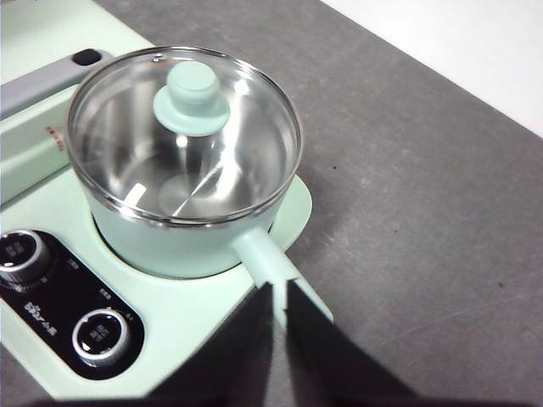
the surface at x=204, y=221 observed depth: 0.23 metres
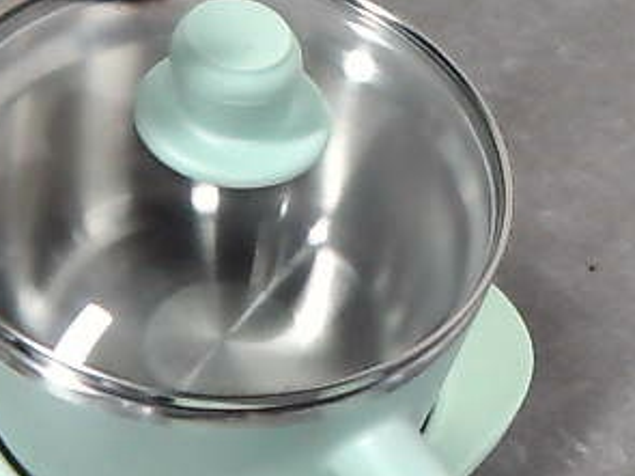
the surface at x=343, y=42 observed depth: 0.31 metres
